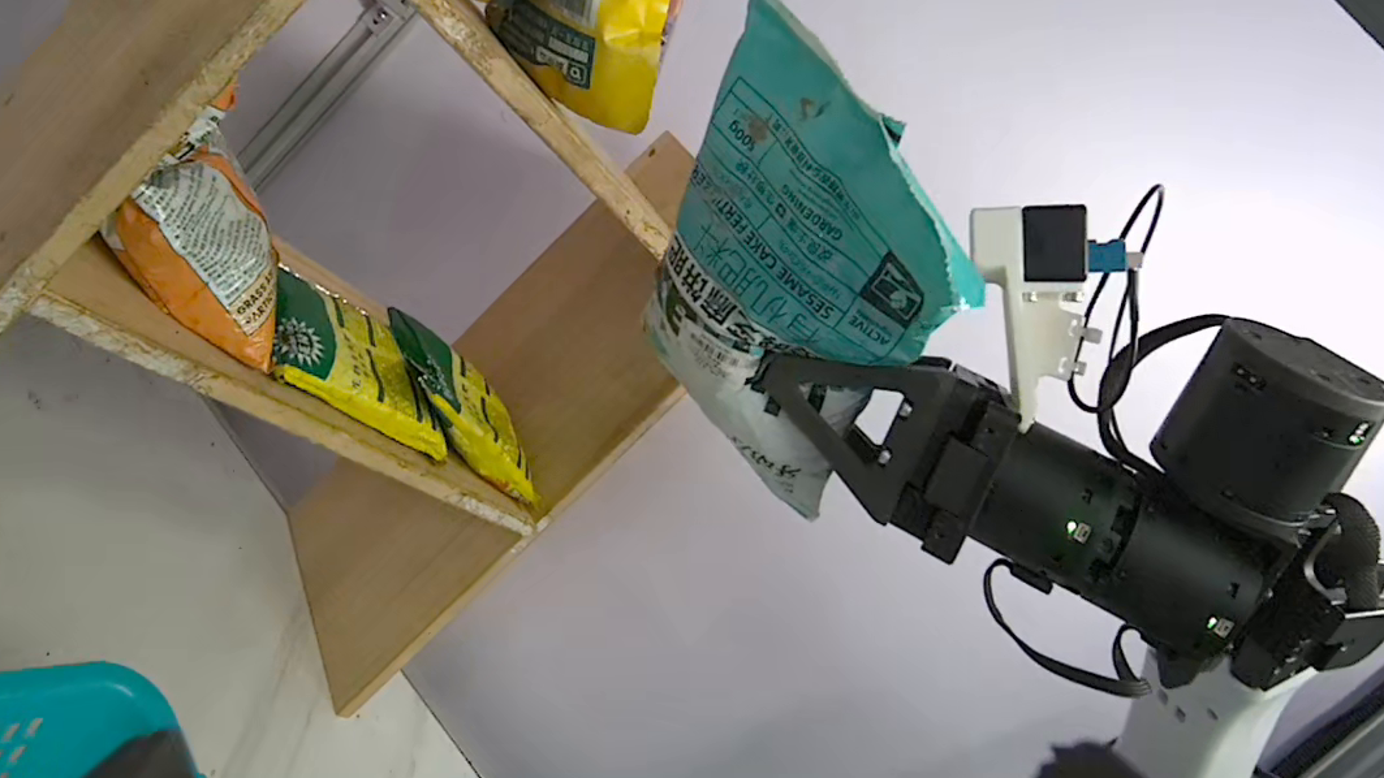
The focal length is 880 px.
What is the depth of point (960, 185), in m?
0.766
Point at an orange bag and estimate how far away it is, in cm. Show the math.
Location: (192, 242)
Edges: (122, 263), (267, 226)
Apparent size = √((267 - 122)² + (263 - 226)²) = 150 px
True size ≈ 7.4 cm
Distance from the camera = focal length · true size / apparent size = 880 · 7.4 / 150 = 43.4 cm
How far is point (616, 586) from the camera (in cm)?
82.3
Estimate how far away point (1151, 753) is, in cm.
45.2
